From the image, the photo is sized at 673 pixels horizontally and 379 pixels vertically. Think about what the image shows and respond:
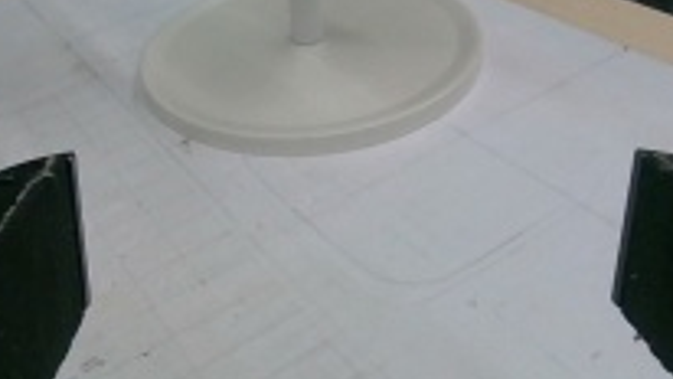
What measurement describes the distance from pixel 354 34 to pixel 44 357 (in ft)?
1.234

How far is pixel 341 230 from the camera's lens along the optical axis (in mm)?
320

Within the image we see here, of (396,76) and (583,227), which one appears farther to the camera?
(396,76)

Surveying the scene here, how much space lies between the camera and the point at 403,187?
0.340 metres

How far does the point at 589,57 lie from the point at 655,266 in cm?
34.8

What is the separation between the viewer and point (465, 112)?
0.386 metres

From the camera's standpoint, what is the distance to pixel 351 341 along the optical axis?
0.273 m

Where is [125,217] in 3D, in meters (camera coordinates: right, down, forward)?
(-0.102, 0.013, 0.336)

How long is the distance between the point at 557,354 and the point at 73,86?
12.75 inches

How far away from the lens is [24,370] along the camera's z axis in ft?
0.258

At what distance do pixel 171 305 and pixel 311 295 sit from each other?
58 millimetres

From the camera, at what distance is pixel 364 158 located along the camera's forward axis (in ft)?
1.180

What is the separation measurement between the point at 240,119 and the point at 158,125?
5.3 centimetres

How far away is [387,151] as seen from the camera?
1.191 ft

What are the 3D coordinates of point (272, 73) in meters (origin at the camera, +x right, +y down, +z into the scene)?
(-0.038, -0.067, 0.409)

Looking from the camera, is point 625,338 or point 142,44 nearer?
point 625,338

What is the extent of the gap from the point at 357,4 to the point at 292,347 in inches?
10.72

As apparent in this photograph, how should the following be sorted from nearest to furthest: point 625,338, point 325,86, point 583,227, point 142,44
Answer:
point 625,338, point 583,227, point 325,86, point 142,44

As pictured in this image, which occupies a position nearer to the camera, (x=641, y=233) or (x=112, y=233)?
(x=641, y=233)

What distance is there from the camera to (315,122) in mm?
369

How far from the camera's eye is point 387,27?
1.455 feet

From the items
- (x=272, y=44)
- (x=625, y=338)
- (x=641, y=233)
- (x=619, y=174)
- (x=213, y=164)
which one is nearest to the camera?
(x=641, y=233)

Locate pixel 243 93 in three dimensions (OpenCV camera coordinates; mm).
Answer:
(-53, -54, 395)
